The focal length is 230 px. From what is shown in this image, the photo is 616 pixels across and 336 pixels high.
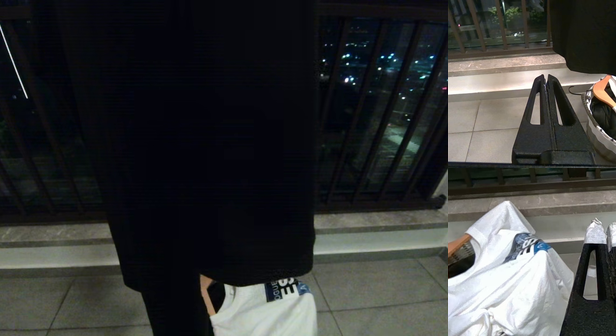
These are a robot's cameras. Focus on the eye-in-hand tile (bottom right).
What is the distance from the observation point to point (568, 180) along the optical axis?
0.89m

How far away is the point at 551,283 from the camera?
52.3 centimetres

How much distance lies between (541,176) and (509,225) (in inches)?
12.70

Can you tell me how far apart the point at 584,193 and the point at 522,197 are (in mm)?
249

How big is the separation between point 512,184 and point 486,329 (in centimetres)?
59.2

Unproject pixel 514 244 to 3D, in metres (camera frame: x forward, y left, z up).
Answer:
(0.642, 0.042, 0.020)

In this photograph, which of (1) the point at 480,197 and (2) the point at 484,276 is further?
(1) the point at 480,197

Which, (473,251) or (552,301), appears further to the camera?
(473,251)

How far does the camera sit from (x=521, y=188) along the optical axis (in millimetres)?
926

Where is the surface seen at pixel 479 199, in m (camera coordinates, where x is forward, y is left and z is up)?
(0.981, 0.200, 0.211)

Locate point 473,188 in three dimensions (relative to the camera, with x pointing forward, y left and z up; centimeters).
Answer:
(95.5, 21.6, 24.9)

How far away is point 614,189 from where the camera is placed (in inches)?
34.08

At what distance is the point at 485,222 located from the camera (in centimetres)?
73.0

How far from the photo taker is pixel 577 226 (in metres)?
0.95

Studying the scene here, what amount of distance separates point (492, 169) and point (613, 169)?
48.0 centimetres

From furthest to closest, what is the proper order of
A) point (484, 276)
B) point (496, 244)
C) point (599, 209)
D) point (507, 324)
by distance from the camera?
point (599, 209)
point (496, 244)
point (484, 276)
point (507, 324)

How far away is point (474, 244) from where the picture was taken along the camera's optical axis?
0.72 meters

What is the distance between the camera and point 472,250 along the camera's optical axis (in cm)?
74.0

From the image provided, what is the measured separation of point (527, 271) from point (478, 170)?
0.60 metres

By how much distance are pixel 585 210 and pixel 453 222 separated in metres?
0.53

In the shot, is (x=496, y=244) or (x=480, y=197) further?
(x=480, y=197)

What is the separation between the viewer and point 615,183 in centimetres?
84.9

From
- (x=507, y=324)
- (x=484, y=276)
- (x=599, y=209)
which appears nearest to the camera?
(x=507, y=324)
